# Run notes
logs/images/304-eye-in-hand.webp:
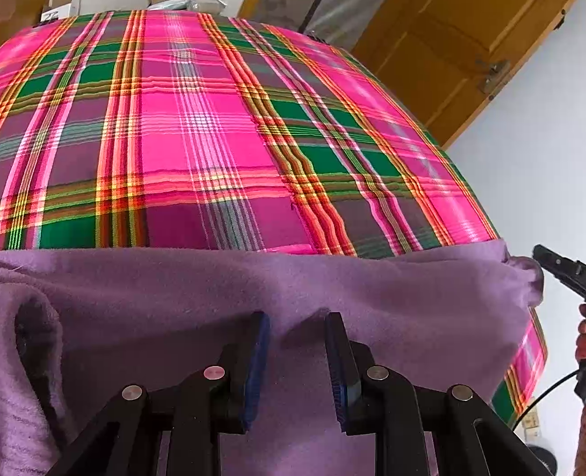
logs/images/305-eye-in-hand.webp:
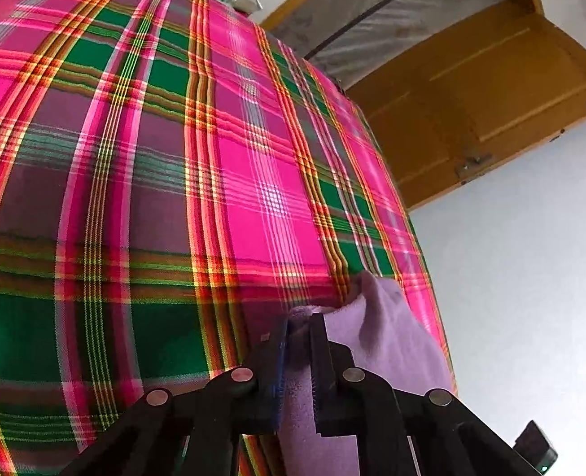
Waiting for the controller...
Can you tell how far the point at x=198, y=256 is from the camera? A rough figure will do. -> 15 centimetres
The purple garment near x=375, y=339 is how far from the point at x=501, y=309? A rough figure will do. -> 124 centimetres
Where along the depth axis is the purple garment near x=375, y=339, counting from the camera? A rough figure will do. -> 18 centimetres
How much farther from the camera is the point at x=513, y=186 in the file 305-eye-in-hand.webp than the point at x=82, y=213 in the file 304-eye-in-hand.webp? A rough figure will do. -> 91 centimetres
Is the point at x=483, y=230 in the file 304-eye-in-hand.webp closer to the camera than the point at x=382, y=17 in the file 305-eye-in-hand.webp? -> yes
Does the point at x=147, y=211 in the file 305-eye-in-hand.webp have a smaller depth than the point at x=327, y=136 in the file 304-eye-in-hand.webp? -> yes
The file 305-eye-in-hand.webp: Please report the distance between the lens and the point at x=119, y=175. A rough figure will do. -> 13 centimetres
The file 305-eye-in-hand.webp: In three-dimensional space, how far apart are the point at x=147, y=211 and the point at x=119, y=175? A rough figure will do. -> 3 centimetres
